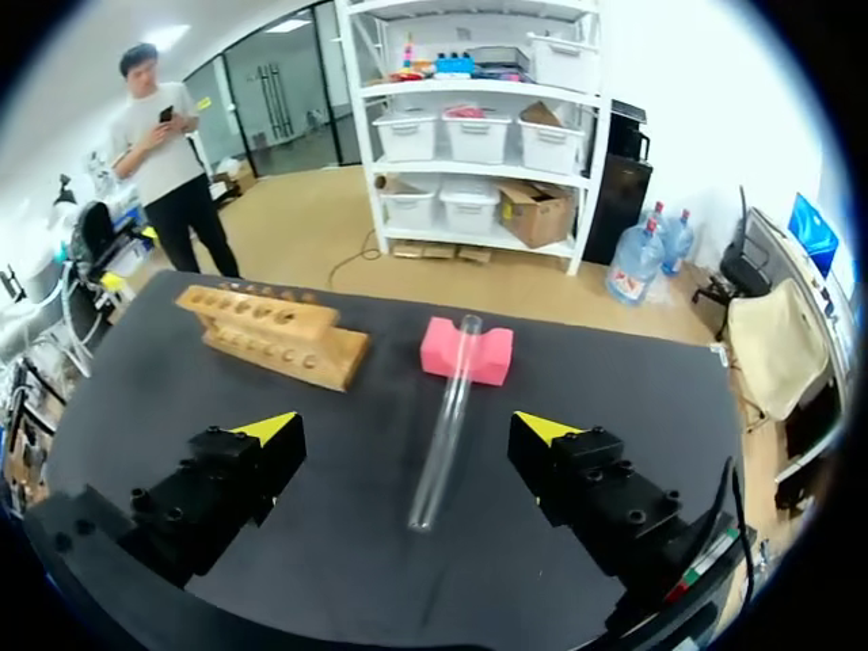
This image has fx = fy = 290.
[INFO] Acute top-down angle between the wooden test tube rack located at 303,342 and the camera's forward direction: 75°
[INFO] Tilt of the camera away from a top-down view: 41°
